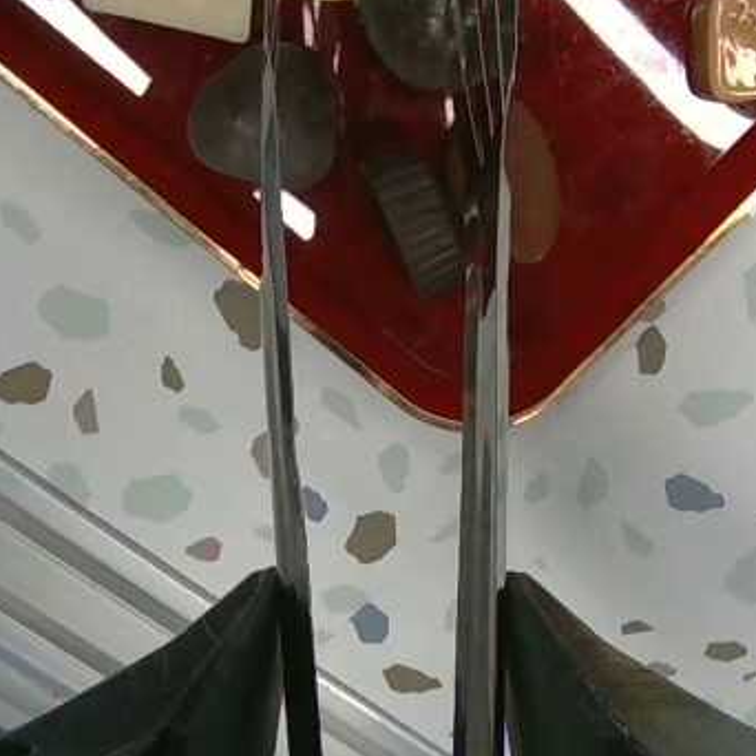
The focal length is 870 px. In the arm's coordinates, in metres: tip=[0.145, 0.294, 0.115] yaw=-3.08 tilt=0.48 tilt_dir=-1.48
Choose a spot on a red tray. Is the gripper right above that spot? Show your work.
Red tray: pixel (659, 164)
Spot straight below the gripper: (400, 404)
Offset right in the picture ≈ 0.065 m
Offset up in the picture ≈ 0.065 m
Picture right, in the arm's axes = (cos(yaw), sin(yaw)) = (cos(-3.08), sin(-3.08)) = (-0.998, -0.062)
Picture up, in the arm's axes = (-sin(yaw), cos(yaw)) = (0.062, -0.998)
Move = offset right × picture right + offset up × picture up = 0.065 × (-0.998, -0.062) + 0.065 × (0.062, -0.998) = (-0.061, -0.069) m
Goal = tip + move = (0.145, 0.294) + (-0.061, -0.069) = (0.084, 0.225) m
Distance to move = √((-0.061)² + (-0.069)²) = 0.092 m
Lined up (within 0.02 m)? 0.092 ≥ 0.02, so no
